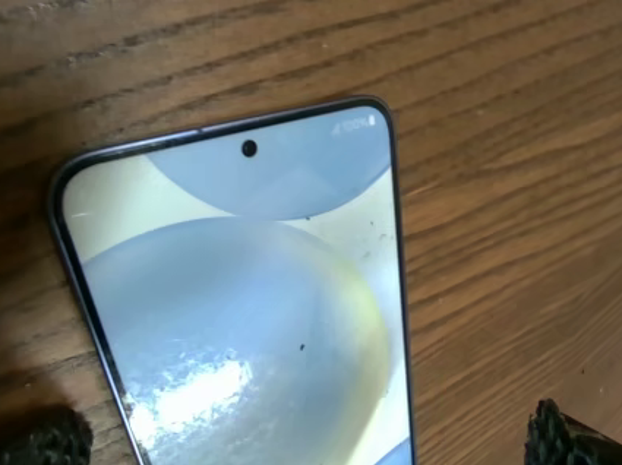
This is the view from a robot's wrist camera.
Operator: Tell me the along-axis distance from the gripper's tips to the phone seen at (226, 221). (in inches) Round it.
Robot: 1 inch
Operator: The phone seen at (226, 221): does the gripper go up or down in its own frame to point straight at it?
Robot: Up
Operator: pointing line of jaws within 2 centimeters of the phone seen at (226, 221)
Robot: No
